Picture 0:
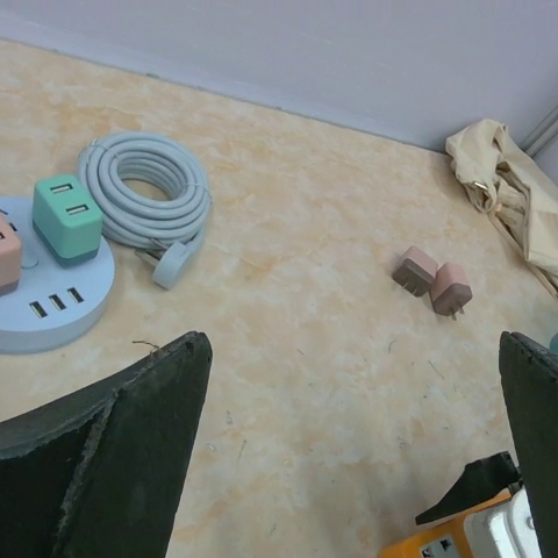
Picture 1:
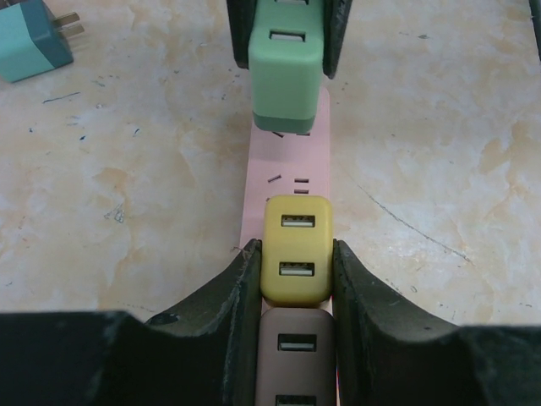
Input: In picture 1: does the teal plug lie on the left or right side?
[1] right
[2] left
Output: [2]
